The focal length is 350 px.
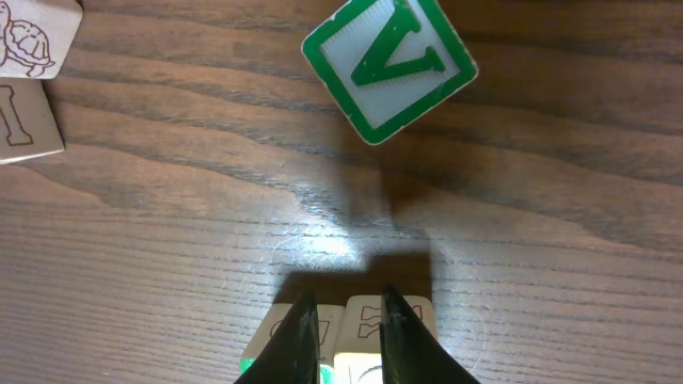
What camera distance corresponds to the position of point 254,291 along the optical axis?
134 millimetres

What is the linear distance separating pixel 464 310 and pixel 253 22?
0.120 meters

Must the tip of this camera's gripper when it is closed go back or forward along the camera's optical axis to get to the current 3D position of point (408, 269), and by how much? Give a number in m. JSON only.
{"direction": "forward", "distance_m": 0.026}

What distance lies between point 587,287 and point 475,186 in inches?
1.98

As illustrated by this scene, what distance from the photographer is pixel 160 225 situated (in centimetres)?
13.3

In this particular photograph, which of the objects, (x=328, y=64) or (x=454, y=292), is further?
(x=454, y=292)

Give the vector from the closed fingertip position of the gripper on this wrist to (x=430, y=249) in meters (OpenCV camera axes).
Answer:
(0.032, -0.015, 0.023)

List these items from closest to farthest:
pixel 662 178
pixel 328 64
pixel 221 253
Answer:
1. pixel 328 64
2. pixel 662 178
3. pixel 221 253

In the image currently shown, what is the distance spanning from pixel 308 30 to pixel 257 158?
0.147 feet

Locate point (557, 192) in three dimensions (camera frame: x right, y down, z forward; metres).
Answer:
(0.068, 0.001, 0.106)

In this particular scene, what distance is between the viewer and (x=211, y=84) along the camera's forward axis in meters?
0.116

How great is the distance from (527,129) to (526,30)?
2.8cm

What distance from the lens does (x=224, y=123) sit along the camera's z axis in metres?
0.119

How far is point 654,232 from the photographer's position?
0.342ft

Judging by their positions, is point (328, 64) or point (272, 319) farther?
point (272, 319)

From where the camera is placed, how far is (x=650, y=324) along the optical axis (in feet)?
0.366

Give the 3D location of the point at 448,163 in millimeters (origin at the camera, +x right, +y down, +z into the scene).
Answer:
(35, -8, 110)

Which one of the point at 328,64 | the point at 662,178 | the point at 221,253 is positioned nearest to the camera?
the point at 328,64

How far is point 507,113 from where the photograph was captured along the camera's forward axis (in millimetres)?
103

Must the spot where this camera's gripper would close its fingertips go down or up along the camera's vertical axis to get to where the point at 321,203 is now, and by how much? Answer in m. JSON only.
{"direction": "up", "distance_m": 0.030}

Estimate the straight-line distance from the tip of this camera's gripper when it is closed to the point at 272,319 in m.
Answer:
0.038

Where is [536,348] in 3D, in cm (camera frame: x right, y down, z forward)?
(6.9, 5.5, 12.0)

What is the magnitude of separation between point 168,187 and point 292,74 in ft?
0.208

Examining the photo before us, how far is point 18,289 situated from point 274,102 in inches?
5.87

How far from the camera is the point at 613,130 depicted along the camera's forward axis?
0.099m

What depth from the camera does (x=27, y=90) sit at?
4.73 inches

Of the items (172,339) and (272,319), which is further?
(172,339)
